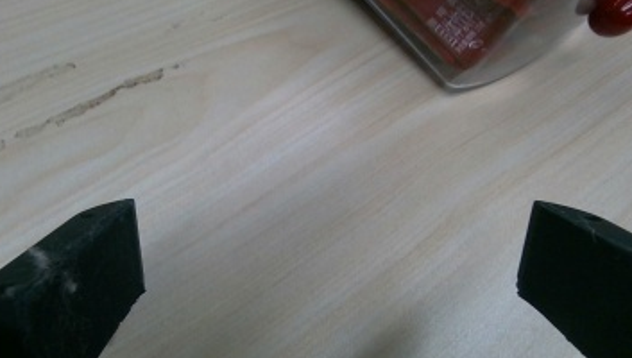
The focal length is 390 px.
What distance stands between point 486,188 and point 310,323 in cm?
8.5

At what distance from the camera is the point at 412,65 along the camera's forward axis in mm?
181

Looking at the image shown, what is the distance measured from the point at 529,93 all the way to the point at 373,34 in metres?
0.075

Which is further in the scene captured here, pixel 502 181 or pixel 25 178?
pixel 502 181

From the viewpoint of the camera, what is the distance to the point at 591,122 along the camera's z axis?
0.576 ft

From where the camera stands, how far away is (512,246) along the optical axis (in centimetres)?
14.3

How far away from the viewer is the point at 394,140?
0.159 metres

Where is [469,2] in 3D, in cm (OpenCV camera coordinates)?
(5.6, -6.5, 14.7)

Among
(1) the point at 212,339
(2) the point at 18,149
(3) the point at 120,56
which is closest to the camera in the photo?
(1) the point at 212,339

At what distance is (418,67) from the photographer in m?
0.180

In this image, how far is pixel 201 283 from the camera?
0.407ft

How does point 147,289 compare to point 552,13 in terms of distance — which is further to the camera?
point 552,13

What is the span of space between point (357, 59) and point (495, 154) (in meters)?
0.072

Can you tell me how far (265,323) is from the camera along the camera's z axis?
12.1 centimetres

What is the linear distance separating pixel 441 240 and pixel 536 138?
0.221ft

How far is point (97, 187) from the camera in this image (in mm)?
135

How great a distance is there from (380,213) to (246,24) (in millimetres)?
110

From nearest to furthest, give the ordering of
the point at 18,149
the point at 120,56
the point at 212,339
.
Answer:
the point at 212,339
the point at 18,149
the point at 120,56

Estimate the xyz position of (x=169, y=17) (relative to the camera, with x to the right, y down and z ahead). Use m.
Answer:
(-0.069, -0.076, 0.179)

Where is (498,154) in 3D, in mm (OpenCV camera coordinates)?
(74, -10, 162)

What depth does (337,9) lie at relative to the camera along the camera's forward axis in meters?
0.193

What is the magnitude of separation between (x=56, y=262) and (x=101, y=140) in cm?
10.0

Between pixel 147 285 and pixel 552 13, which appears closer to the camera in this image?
pixel 147 285
